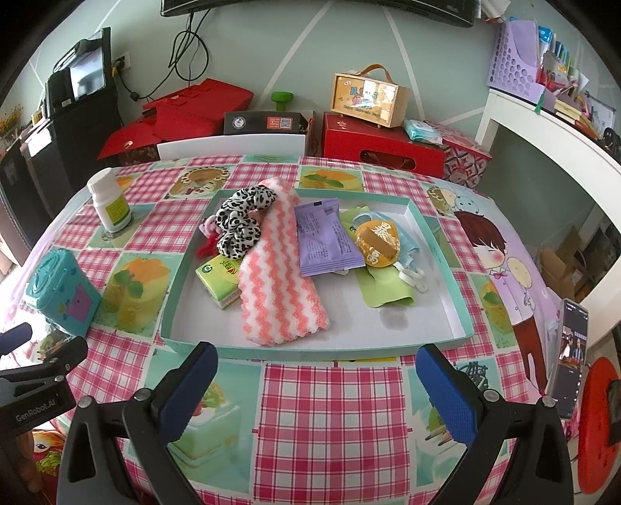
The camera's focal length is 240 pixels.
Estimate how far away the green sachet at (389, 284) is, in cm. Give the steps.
Physical span ≈ 5.1 cm
Opposite edges: (359, 288), (407, 283)
Span in pixels = √((407 − 359)² + (288 − 283)²) = 48 px
Distance from the camera = focal length × physical span ÷ span in pixels = 240 × 5.1 ÷ 48 = 25.5 cm
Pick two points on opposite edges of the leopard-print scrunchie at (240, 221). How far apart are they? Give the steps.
Physical span ≈ 7.9 cm
Opposite edges: (216, 248), (271, 189)
Span in pixels = √((271 − 216)² + (248 − 189)²) = 81 px
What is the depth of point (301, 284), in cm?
22.7
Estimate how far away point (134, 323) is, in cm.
20.4
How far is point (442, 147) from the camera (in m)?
0.541
